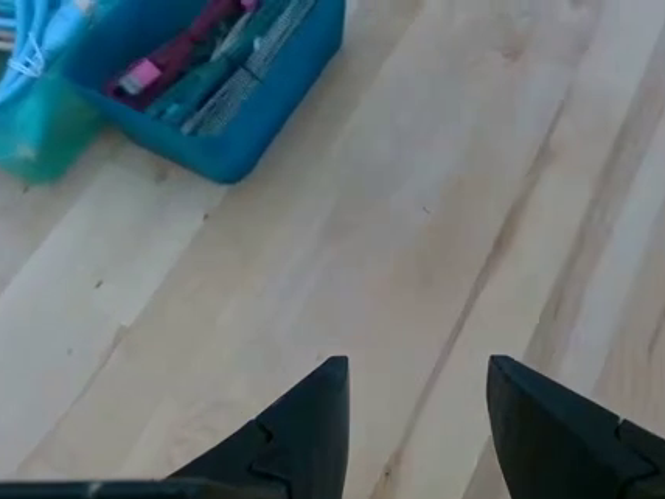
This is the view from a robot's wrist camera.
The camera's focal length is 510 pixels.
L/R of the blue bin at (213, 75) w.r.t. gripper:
left
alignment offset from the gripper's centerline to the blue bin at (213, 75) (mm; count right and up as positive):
-127, 75
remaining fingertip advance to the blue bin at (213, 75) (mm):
307
